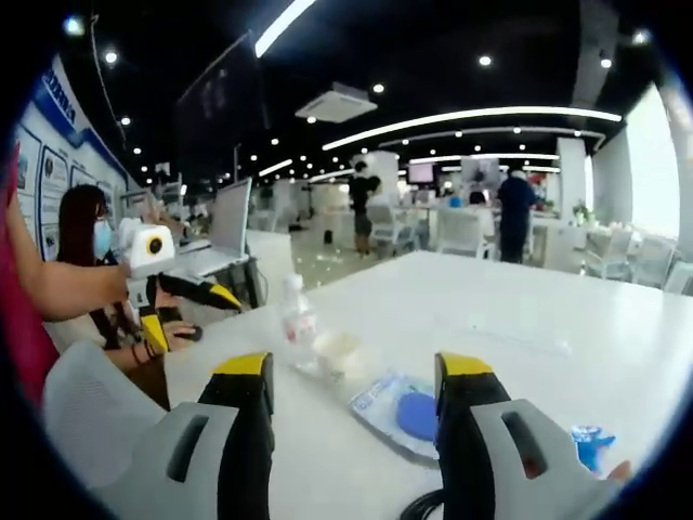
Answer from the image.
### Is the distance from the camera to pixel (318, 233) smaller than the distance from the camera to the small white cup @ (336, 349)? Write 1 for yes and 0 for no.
0

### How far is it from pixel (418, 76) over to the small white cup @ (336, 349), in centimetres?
It's about 344.7 cm.

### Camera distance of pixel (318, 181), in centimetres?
Close to 521.8 cm.

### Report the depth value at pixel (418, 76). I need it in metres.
Roughly 2.361 m from the viewpoint.

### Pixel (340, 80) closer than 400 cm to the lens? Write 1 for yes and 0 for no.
1

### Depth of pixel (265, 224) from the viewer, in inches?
It's roughly 170.9 in from the lens.

